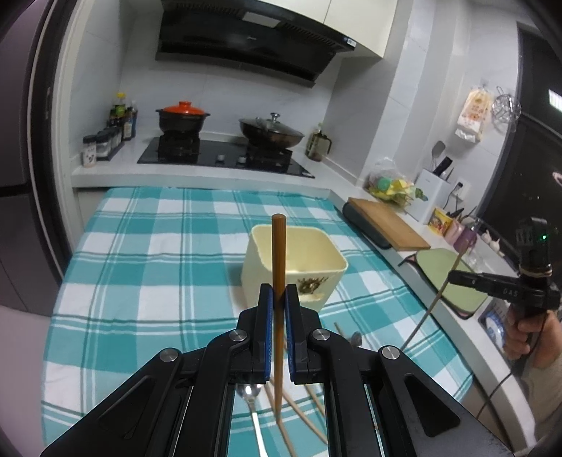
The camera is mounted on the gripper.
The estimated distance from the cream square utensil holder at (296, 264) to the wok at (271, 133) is 62 cm.
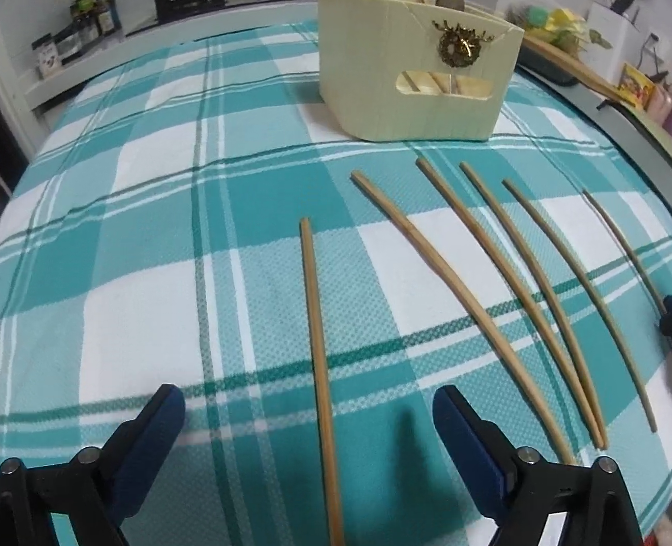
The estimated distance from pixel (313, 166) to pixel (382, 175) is 5 cm.
